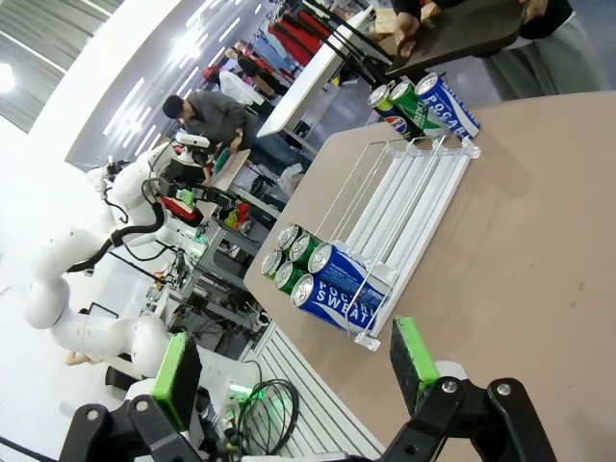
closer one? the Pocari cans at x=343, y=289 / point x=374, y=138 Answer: It looks like the Pocari cans at x=343, y=289 is nearer.
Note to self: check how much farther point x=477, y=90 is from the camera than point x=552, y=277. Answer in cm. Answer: Roughly 174.4 cm.
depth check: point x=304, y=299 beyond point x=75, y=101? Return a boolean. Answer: False
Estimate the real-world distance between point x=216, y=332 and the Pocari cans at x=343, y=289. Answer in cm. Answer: Best guess: 317.2 cm.
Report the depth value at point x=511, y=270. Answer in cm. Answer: I'd estimate 38.7 cm.
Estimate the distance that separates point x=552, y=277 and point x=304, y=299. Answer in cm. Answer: About 32.4 cm.
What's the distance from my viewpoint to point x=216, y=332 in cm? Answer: Around 338.7 cm.
